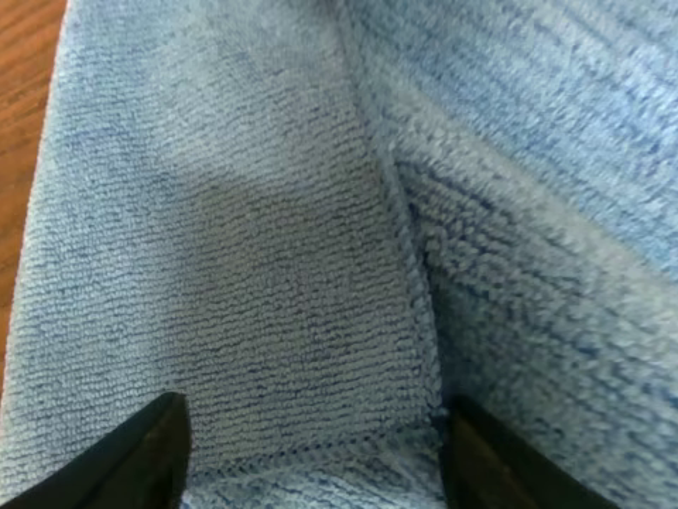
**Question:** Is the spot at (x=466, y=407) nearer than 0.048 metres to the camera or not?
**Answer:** No

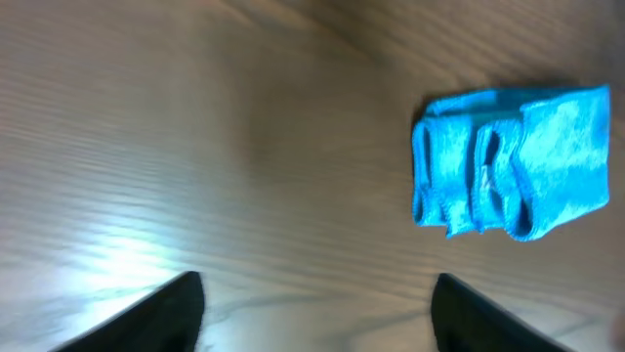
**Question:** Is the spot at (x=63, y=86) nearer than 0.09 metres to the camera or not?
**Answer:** No

